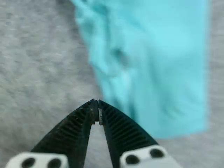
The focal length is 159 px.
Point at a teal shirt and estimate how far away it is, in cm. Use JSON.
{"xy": [157, 66], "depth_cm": 17.0}
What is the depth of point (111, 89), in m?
0.175
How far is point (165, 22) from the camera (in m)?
0.154
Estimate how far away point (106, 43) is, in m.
0.155
